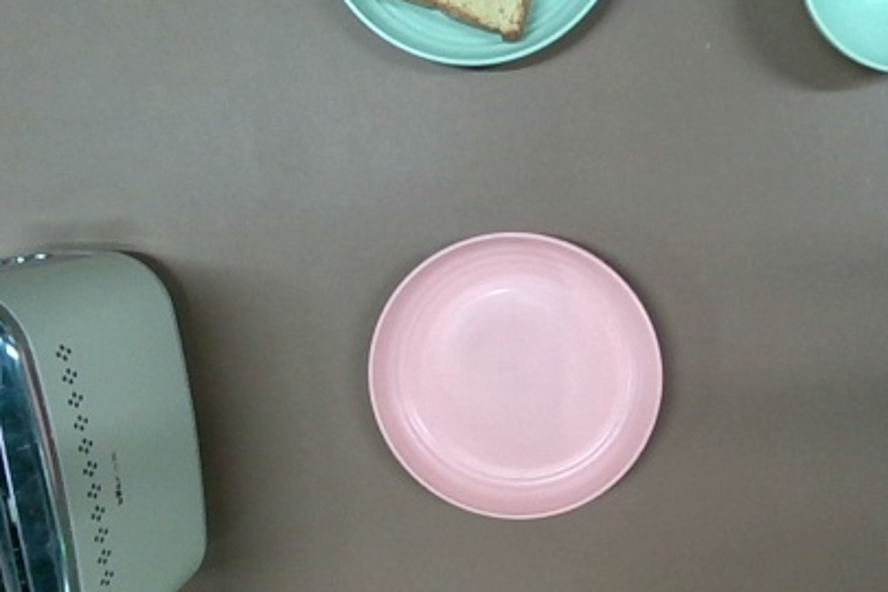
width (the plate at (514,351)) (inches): 8
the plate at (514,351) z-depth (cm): 59
